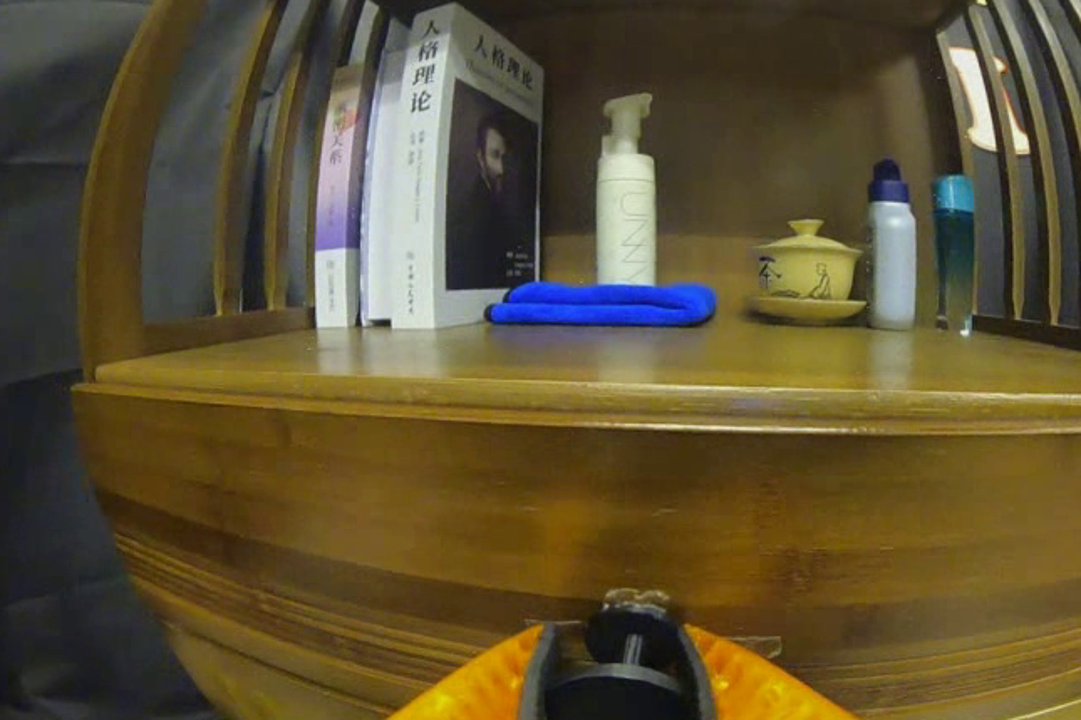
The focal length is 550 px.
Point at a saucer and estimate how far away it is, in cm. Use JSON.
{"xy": [788, 308], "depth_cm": 34.1}
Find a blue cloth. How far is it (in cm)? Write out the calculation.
Pixel: (542, 303)
Edge pixels: (502, 302), (714, 306)
Apparent size = sqrt((714 - 502)**2 + (306 - 302)**2) = 212 px
Physical size ~ 13.4 cm
Distance = focal length * physical size / apparent size = 550 * 13.4 / 212 = 34.8 cm
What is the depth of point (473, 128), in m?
0.325
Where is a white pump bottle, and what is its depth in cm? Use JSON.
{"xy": [624, 166], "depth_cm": 35.3}
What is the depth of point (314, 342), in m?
0.250
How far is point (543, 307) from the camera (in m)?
0.333
